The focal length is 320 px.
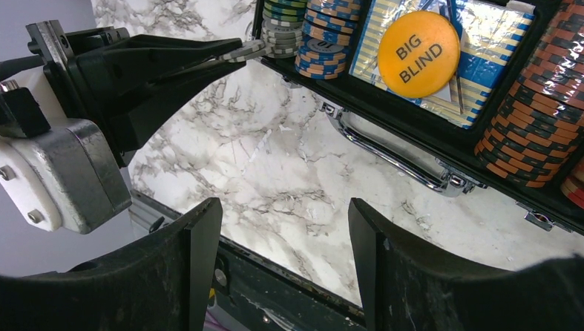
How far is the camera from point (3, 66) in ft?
0.586

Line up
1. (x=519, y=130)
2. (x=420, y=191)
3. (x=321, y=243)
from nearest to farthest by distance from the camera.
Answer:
1. (x=519, y=130)
2. (x=420, y=191)
3. (x=321, y=243)

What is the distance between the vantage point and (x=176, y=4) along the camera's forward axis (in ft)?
1.337

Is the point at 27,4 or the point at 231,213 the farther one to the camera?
the point at 27,4

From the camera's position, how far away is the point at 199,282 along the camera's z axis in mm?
114

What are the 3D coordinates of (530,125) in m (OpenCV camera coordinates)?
(0.114, -0.019, 0.150)

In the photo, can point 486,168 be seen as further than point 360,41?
No

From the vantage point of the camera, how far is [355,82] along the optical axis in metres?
0.230

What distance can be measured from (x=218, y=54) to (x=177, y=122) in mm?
289

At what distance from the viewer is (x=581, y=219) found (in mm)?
153

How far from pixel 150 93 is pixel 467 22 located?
18.4 cm

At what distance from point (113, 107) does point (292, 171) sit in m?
0.199

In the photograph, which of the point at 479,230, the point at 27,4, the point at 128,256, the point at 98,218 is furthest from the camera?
the point at 27,4

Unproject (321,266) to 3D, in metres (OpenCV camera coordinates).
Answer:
(0.032, 0.110, 0.351)

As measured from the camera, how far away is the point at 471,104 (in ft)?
0.595

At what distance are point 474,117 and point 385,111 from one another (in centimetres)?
5.2

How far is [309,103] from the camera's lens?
302mm

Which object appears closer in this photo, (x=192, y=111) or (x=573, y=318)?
(x=573, y=318)

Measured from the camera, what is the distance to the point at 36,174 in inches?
4.56

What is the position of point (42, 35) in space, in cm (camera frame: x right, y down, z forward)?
(-11.6, -6.0, 14.9)

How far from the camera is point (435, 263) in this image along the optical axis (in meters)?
0.071

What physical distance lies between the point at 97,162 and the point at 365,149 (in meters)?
0.192

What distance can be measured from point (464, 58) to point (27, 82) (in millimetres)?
218
